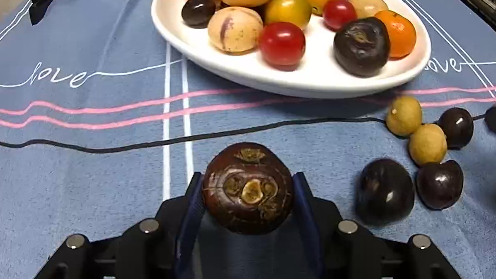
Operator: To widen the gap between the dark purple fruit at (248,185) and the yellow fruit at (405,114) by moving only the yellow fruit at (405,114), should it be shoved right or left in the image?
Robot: right
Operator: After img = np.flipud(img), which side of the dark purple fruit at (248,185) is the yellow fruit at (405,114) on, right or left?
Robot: right
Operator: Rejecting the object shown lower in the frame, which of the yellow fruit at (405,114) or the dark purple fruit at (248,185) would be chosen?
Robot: the yellow fruit
